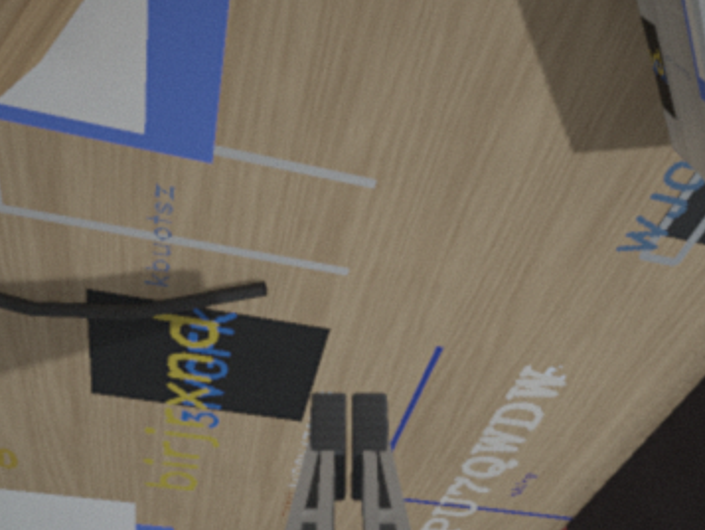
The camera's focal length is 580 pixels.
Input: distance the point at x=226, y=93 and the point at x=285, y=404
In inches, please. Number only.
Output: 4.3
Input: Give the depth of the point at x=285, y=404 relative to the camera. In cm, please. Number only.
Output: 20.1
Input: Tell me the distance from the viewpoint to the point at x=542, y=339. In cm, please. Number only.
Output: 18.5
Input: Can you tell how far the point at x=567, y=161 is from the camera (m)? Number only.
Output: 0.147
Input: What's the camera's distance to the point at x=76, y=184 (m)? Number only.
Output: 0.148
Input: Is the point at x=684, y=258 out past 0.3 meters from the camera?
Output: no
